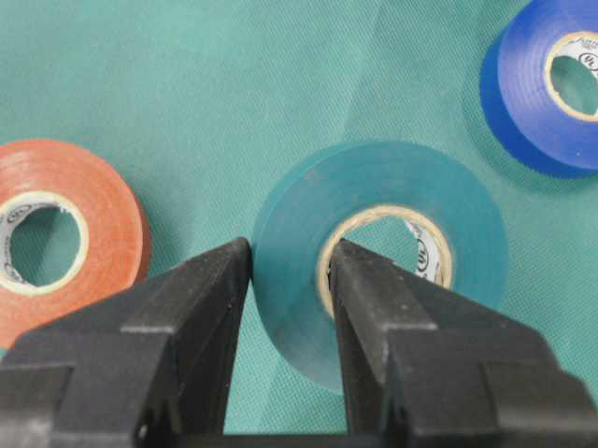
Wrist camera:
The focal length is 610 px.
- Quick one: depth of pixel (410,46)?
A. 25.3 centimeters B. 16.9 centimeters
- A
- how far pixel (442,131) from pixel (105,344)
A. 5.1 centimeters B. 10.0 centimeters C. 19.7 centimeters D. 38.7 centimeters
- C
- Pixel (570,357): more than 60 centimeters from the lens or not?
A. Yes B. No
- B
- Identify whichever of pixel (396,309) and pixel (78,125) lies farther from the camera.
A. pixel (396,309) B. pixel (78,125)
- B
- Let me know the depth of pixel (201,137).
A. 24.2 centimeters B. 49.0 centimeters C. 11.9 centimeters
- A
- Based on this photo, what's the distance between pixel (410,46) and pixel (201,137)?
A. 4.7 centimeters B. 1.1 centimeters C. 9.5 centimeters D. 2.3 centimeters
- C
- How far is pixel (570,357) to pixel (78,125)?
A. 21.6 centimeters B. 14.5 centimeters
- A
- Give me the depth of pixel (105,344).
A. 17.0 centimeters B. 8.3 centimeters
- B
